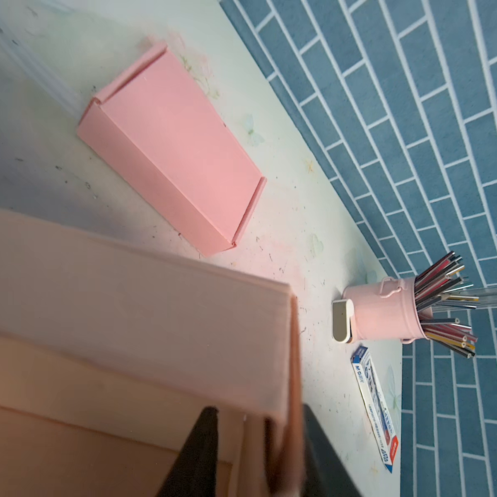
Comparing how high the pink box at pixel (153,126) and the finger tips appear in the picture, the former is higher.
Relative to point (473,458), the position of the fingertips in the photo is higher.
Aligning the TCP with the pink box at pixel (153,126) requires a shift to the left.
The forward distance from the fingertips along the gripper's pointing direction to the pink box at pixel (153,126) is 18.6 cm.
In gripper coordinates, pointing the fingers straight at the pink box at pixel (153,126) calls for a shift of 7.7 cm left and 7.5 cm up.
